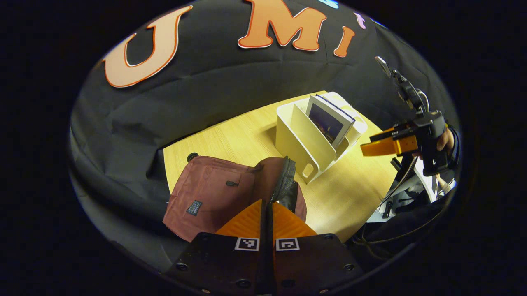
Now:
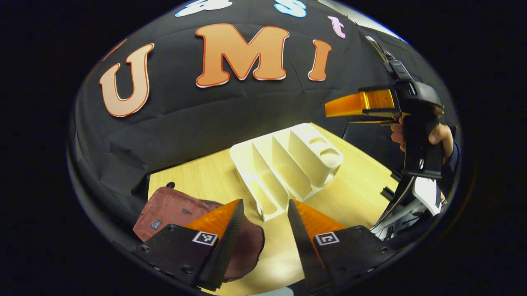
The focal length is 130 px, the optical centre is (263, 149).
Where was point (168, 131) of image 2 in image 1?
[194, 94]
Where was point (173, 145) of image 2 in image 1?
[197, 111]
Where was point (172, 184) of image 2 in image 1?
[194, 155]
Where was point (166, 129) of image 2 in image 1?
[193, 92]
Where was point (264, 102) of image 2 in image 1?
[294, 68]
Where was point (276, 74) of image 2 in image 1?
[311, 46]
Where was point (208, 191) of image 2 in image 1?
[240, 157]
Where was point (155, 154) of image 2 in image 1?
[173, 124]
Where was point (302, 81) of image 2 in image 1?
[328, 55]
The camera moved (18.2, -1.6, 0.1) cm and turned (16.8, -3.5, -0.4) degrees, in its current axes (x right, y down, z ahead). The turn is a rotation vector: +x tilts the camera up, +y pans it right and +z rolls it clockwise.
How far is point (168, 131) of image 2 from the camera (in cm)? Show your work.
Same point in image 1: (194, 94)
Lens distortion: too large to triangulate
Depth ~ 43.7 cm
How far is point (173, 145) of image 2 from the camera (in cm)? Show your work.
Same point in image 1: (197, 111)
Lens distortion: too large to triangulate
Depth ~ 50.4 cm
